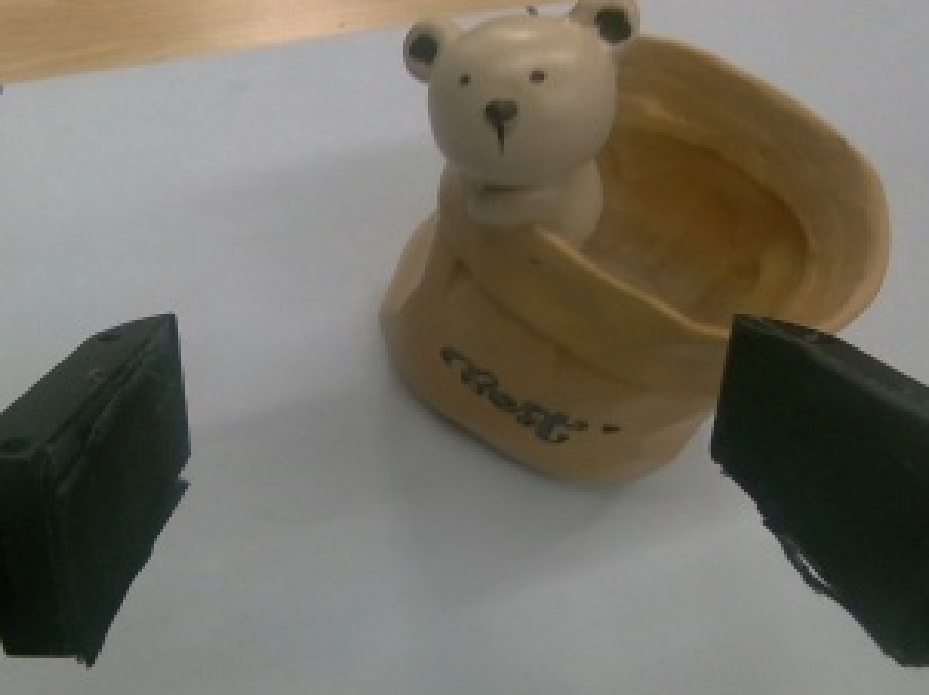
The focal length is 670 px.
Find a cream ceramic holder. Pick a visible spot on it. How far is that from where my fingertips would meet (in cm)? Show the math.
Where the fingertips would meet: at (441, 353), depth ≈ 11.2 cm
Cream ceramic holder: at (555, 339), depth ≈ 12.6 cm
Ahead = object depth − fingertip depth = 12.6 − 11.2 = 1.4 cm
Right of the fingertips ≈ 2.3 cm
Down from the fingertips ≈ -0.2 cm
Distance = √(ahead² + right² + down²) = √(1.4² + 2.3² + (-0.2)²) = 2.7 cm
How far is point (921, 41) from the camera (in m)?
0.277
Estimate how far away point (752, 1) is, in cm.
28.2
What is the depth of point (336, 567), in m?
0.155
